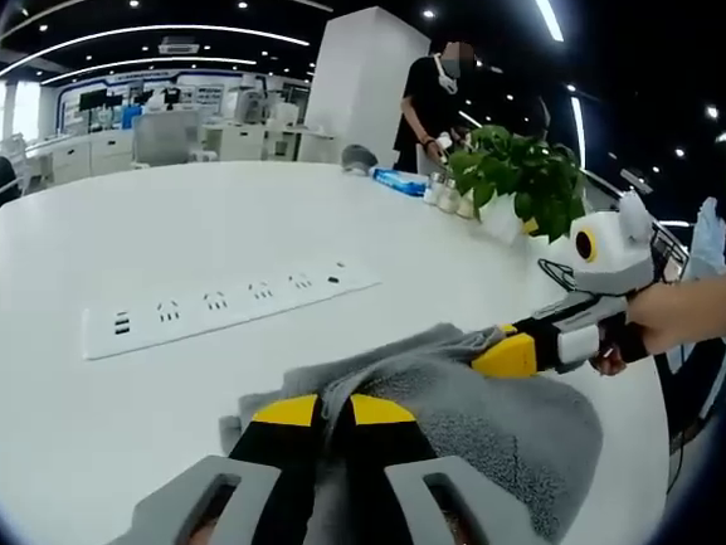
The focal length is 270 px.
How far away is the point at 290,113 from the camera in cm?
258.1

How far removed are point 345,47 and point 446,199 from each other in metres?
3.155

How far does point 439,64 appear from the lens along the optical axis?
118.0cm

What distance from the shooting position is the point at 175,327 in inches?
6.46

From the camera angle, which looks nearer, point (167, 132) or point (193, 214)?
point (193, 214)

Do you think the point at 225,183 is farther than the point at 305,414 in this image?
Yes

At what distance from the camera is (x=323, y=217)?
1.392ft

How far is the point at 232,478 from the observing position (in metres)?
0.045

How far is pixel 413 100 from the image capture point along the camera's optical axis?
1.322 m

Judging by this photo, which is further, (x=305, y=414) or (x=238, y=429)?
(x=238, y=429)

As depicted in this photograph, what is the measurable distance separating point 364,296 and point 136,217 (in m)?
0.350

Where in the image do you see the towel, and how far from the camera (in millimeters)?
(505,422), 111 millimeters

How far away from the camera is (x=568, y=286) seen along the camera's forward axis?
0.485 metres

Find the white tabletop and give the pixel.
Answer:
[102, 246]

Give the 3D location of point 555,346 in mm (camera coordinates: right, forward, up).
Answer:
(136, 146, -51)

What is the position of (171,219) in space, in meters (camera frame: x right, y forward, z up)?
(-0.266, 0.300, 0.076)

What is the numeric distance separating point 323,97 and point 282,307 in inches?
135.48

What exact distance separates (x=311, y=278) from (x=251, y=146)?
2339 millimetres

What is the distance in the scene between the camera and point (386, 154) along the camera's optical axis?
302.7 cm

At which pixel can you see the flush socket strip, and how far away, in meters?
[228, 306], 0.202 meters
